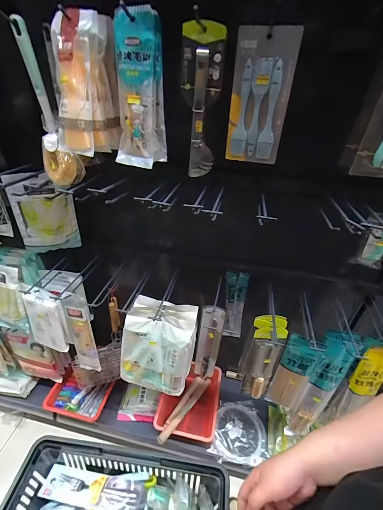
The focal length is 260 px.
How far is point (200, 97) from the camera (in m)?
0.484
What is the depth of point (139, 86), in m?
0.454
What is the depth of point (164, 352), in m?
0.843
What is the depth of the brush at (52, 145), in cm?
52.8
